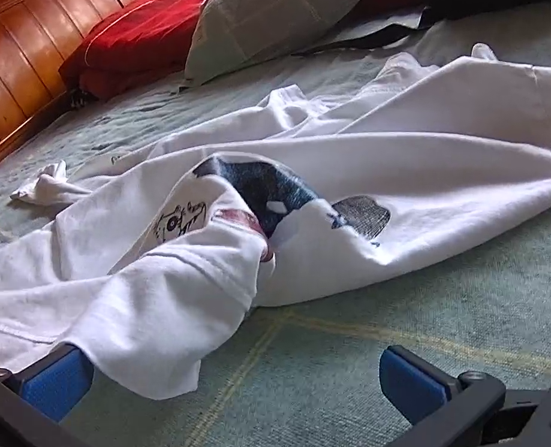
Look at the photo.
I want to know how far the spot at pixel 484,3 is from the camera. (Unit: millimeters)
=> 517 mm
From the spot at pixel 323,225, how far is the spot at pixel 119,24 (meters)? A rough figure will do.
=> 1.23 m
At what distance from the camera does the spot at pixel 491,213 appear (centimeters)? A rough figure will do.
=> 22 cm
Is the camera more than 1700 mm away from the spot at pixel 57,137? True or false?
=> false
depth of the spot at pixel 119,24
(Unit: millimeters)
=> 1168 mm
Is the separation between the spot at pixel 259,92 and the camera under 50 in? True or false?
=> true
